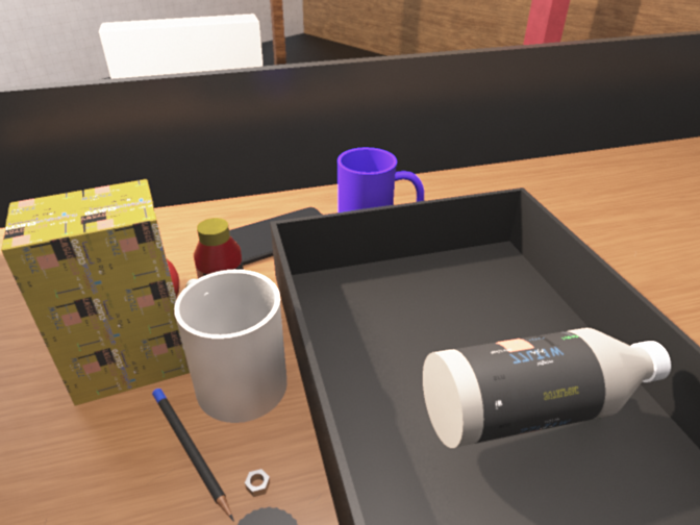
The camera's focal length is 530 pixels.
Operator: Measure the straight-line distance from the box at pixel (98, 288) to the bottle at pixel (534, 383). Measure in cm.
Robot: 32.8 centimetres
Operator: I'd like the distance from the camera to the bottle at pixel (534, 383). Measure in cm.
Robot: 36.1 centimetres
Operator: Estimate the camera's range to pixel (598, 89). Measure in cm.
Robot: 101.3 centimetres
